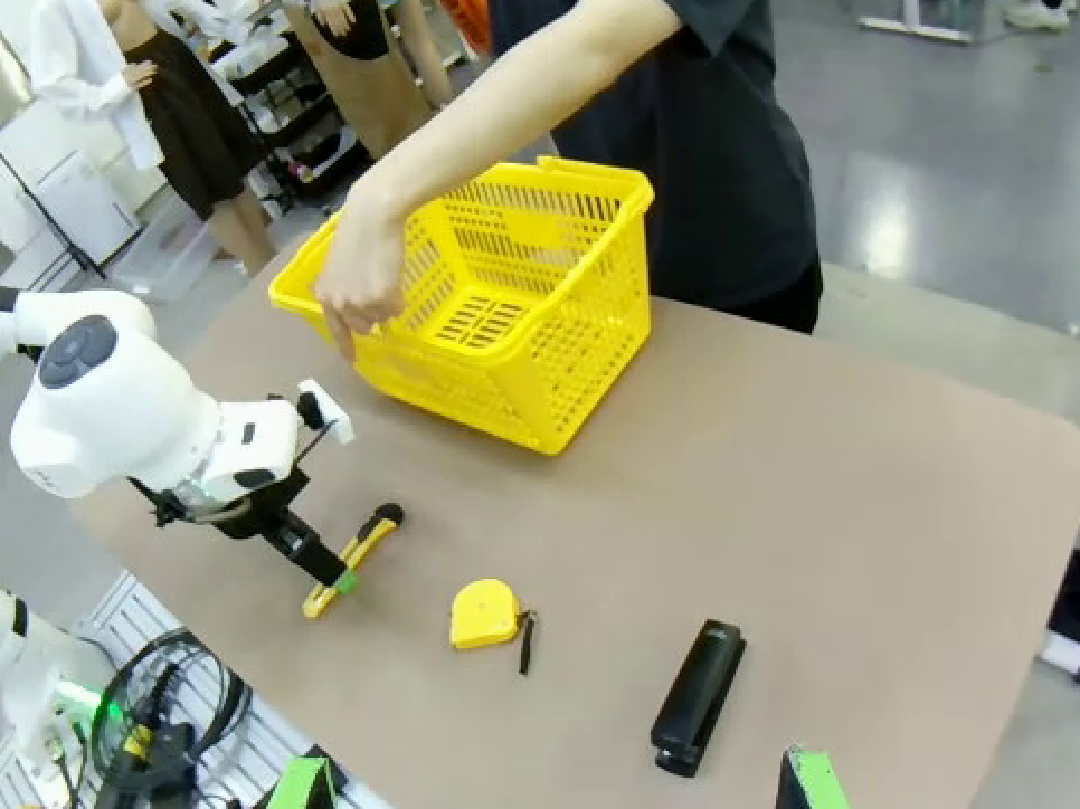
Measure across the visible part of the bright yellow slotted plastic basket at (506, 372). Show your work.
Real span ≈ 28.4 cm
Edge pixels: (469, 424), (571, 161)
Apparent span = √((571 - 469)² + (424 - 161)²) = 282 px
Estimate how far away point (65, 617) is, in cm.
233.2
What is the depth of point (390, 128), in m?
2.147
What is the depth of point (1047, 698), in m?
1.314
